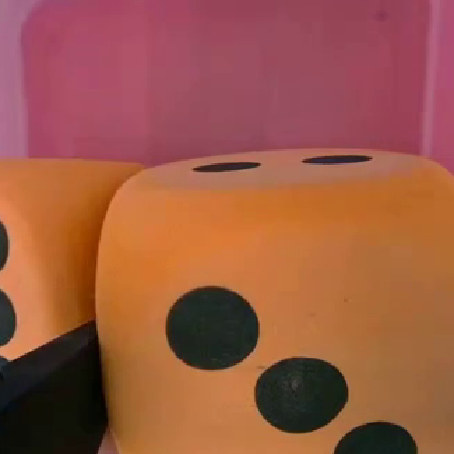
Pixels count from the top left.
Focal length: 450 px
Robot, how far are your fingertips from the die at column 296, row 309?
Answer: The fingertips are 1.3 inches from the die at column 296, row 309.
